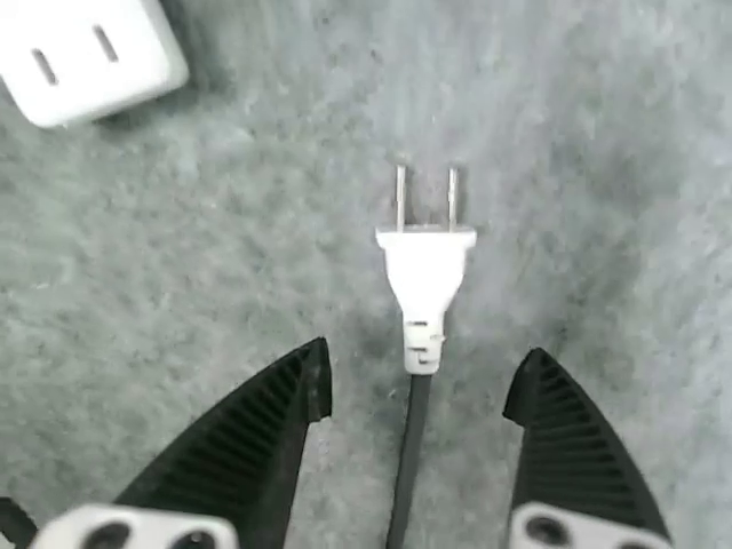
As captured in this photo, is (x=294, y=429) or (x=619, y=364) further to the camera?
(x=619, y=364)

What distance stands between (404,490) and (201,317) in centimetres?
8.5

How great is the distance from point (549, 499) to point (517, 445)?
3.69 inches

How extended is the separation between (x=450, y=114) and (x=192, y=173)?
0.07 meters

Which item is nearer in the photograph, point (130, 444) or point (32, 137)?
point (32, 137)

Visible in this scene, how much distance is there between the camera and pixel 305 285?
0.14 m

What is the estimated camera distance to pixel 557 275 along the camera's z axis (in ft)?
0.50

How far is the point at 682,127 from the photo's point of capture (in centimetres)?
14.3

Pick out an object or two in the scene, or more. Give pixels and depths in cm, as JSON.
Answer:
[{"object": "white two-prong plug", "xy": [426, 267], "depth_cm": 13.9}, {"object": "outlet socket", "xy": [86, 58], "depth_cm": 10.4}]

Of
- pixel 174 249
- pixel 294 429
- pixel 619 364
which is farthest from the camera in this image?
pixel 619 364

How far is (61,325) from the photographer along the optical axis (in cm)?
13.7

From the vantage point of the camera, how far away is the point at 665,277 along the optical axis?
6.20 inches

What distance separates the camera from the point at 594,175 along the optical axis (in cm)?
14.3

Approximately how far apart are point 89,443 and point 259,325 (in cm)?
6.0

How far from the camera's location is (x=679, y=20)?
0.13m

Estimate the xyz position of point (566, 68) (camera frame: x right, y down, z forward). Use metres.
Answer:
(0.053, -0.051, 0.133)

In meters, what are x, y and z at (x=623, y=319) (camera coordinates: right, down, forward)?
(0.081, 0.015, 0.160)

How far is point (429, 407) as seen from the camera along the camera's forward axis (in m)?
0.16
